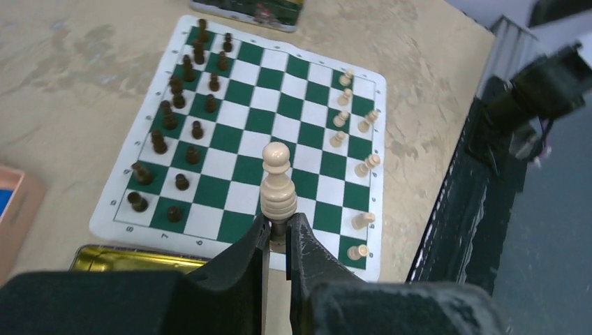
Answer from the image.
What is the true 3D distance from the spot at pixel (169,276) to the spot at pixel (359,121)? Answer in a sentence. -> I'd say 43.5 cm.
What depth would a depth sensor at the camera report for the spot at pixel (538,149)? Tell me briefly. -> Approximately 51.3 cm.
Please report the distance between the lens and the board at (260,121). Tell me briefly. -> Estimated at 40.9 cm.
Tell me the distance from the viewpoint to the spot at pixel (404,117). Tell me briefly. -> About 48.0 cm from the camera.
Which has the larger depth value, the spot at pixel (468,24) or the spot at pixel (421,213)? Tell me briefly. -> The spot at pixel (468,24), I'd say.
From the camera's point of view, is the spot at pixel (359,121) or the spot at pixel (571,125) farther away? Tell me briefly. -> Probably the spot at pixel (571,125).
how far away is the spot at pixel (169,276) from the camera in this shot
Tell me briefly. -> 3.9 cm, roughly.
